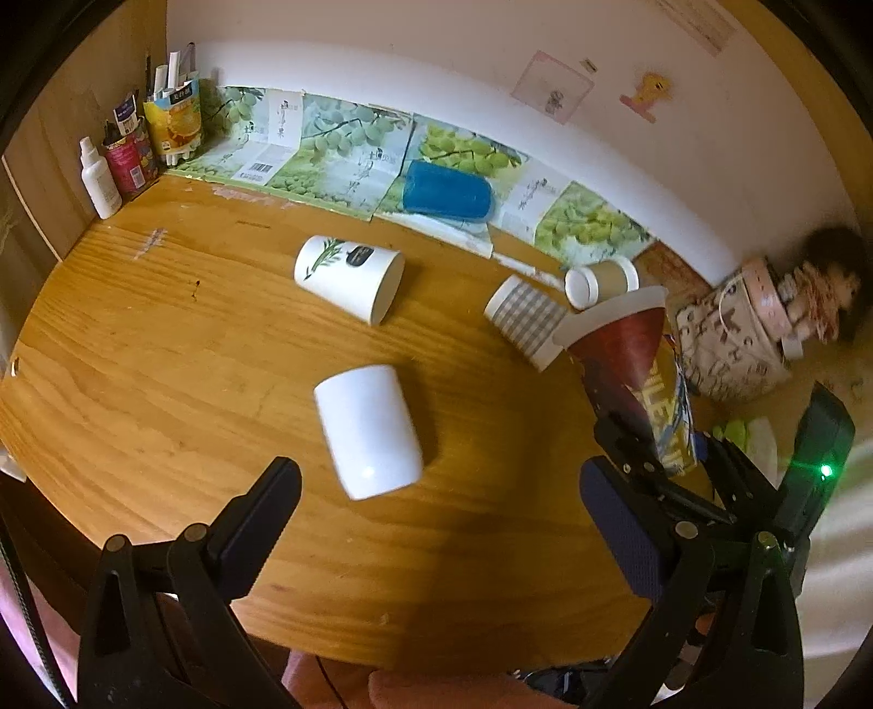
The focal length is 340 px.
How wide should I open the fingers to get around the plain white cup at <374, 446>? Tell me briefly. Approximately 6.4 cm.
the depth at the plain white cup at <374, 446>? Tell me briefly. The depth is 22.1 cm.
